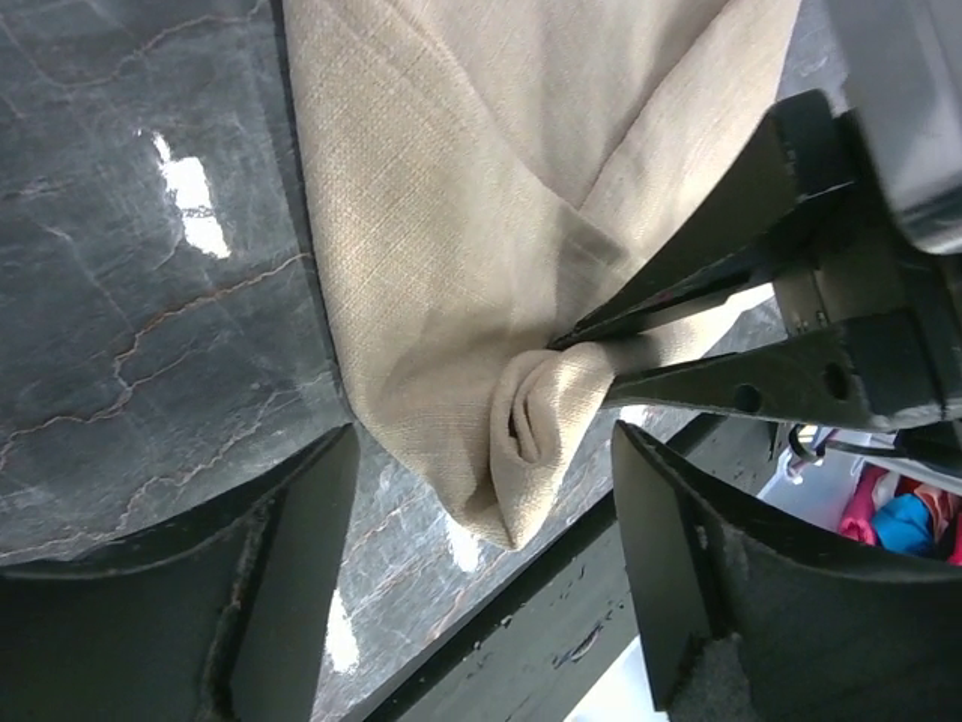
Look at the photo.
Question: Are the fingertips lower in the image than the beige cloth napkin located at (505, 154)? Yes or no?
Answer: yes

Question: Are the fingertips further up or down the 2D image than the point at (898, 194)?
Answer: down

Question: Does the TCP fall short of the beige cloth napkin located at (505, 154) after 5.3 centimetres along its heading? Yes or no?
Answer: yes

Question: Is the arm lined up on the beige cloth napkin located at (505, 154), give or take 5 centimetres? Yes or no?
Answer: yes

